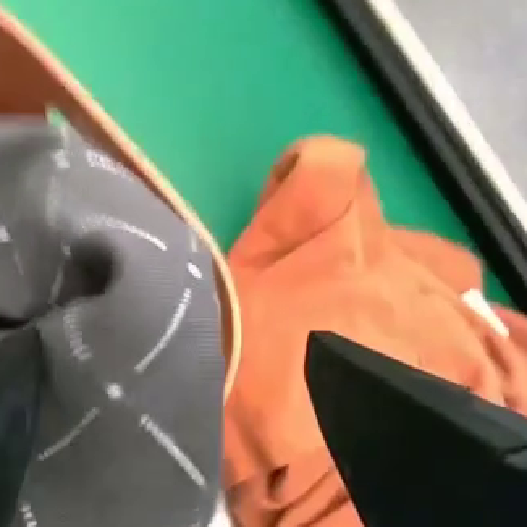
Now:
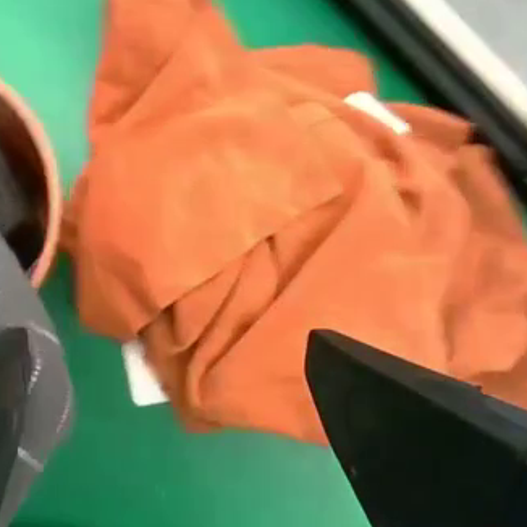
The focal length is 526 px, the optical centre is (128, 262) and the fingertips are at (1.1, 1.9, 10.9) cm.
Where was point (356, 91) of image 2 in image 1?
[469, 288]
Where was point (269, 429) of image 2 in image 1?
out of view
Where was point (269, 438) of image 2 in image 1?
out of view
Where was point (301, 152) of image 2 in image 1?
[426, 338]
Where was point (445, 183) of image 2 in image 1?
out of view
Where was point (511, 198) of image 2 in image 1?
out of view
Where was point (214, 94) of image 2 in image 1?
[356, 268]
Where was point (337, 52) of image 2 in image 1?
[453, 245]
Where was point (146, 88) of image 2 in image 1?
[297, 246]
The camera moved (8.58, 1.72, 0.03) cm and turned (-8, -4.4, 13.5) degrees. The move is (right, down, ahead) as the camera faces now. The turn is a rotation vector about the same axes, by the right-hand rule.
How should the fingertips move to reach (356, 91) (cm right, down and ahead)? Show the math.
Same point in image 1: (469, 288)
Lens distortion: small
Without the rotation = (469, 288) rotated by (8, 4.4, -13.5) degrees = (522, 123)
Shift in x = 522 - 356 = 166 px
Pixels from centre = 522 - 128 = 394 px
Depth = (focal length * move right - pixels from centre * move ahead) / shift = (526 * 8.58 - 394 * 0.03) / 166 = (4513.08 - 11.82) / 166 = 4501.26 / 166 = 27.1 cm
Right of the camera = (x - centre x) * depth / focal length = (356 - 128) * 27.1 / 526 = 11.7 cm
Down from the camera = (y - centre y) * depth / focal length = (91 - 262) * 27.1 / 526 = -8.8 cm
Offset = (right, down, depth) - fingertips = (11.7, -8.8, 27.1) - (1.1, 1.9, 10.9) = (10.6, -10.7, 16.2) cm
Between the fingers? no
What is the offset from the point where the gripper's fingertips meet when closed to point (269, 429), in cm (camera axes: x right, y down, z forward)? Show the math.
Same point in image 1: out of view, so can't triangulate
Estimated depth ≈ 25.9 cm
Right of the camera = (x - centre x) * depth / focal length = (269 - 128) * 25.9 / 526 = 6.9 cm
Down from the camera = (y - centre y) * depth / focal length = (429 - 262) * 25.9 / 526 = 8.2 cm
Offset = (right, down, depth) - fingertips = (6.9, 8.2, 25.9) - (1.1, 1.9, 10.9) = (5.8, 6.3, 15.0) cm
Between the fingers? no
